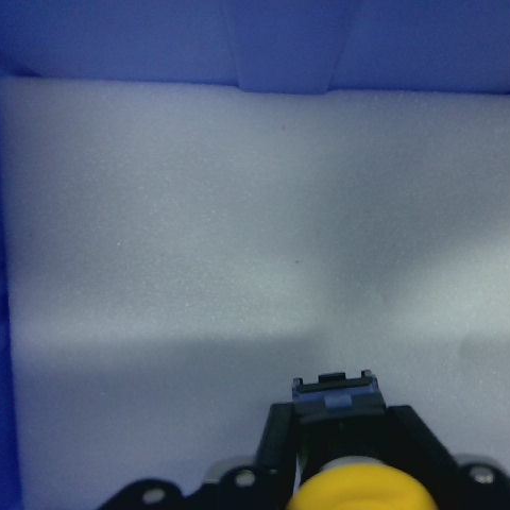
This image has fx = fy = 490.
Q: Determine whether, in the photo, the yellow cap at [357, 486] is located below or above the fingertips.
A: The yellow cap at [357, 486] appears below the fingertips in the photo.
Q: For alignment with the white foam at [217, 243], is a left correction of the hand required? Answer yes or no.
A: Yes
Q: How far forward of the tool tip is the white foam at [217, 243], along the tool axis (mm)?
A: 43 millimetres more.
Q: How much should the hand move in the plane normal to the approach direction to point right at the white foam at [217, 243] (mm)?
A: Shift 47 millimetres left and 58 millimetres up.
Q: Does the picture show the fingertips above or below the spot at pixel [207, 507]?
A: The fingertips appear above the spot at pixel [207, 507] in the picture.
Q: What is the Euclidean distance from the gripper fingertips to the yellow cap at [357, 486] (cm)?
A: Around 5.1 centimetres to the yellow cap at [357, 486].
